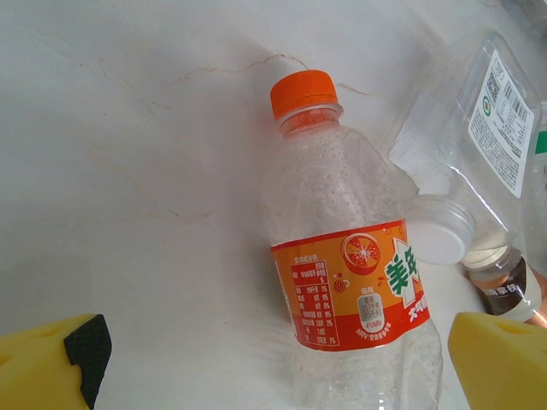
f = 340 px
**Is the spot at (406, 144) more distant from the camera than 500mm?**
no

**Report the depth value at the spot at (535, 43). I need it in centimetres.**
Estimated at 43.0cm.

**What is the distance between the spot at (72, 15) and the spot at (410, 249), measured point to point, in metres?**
0.163m or so.

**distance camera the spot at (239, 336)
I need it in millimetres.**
I'd estimate 147mm.

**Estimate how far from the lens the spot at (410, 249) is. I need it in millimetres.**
About 134mm from the camera.

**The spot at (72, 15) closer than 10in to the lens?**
yes

